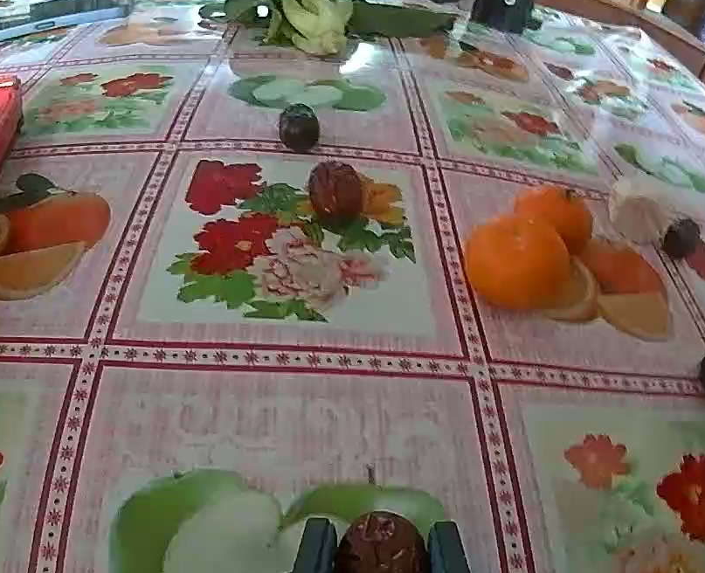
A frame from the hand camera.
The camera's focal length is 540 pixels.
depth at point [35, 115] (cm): 25.6
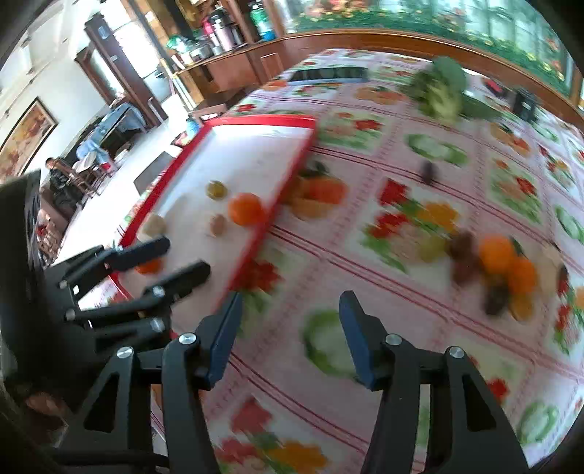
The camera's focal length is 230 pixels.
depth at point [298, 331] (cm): 17.0
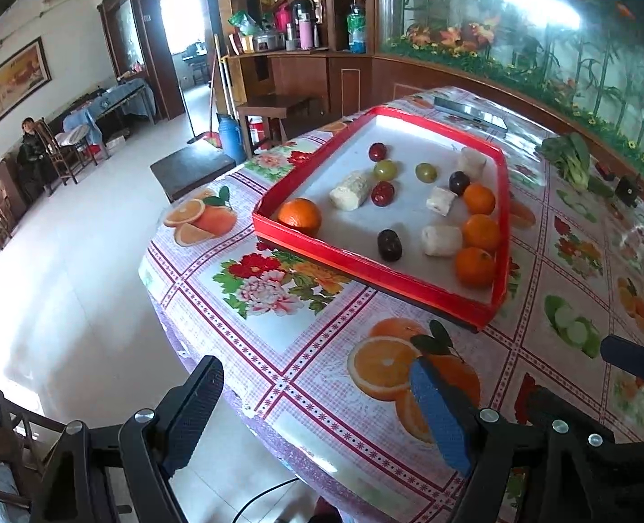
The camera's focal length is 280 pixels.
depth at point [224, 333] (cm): 17.9
